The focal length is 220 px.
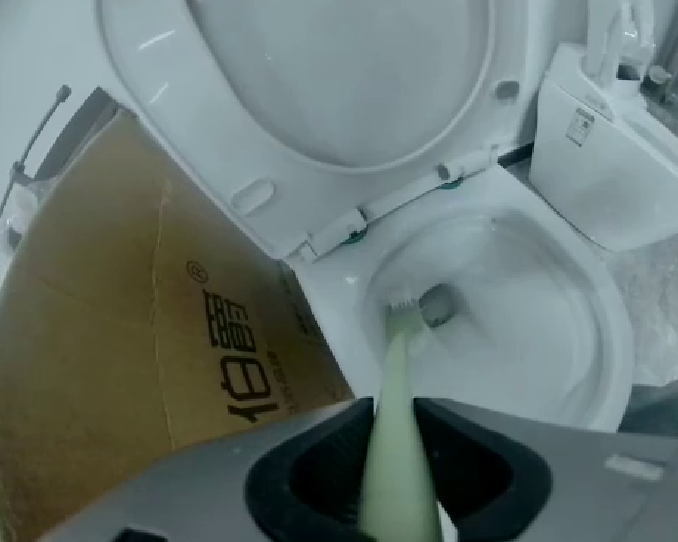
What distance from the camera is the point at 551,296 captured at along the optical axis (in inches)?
9.13

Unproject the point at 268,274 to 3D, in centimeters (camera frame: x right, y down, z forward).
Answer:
(-14.7, 0.7, 47.2)

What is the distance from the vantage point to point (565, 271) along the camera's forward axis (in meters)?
0.204

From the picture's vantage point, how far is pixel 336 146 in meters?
0.203

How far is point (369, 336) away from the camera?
0.816 ft

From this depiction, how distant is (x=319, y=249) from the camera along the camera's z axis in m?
0.270

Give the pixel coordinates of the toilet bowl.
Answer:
[568, 320]

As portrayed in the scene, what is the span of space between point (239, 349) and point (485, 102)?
0.409m

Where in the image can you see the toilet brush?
[392,365]

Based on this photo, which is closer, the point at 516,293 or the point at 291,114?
the point at 291,114

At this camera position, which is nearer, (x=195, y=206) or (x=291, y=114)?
(x=291, y=114)

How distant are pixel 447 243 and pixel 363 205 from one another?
166 mm

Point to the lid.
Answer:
(339,34)

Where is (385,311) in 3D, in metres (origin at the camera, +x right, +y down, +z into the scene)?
(0.070, 0.062, 0.330)

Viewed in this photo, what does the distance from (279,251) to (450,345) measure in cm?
33.7

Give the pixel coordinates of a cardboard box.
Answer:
(118, 340)

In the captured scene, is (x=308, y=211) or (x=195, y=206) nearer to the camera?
(x=308, y=211)

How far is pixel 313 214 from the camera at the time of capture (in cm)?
24.1

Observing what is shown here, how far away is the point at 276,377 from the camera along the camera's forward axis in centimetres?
28.2

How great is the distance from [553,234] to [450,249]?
16.4 centimetres

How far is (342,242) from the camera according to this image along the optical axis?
29.3 centimetres
